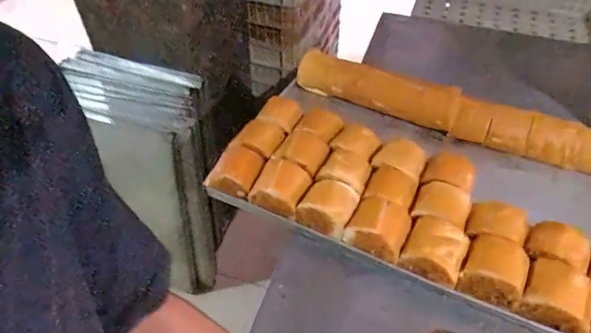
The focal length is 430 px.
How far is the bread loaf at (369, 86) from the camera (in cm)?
92.4
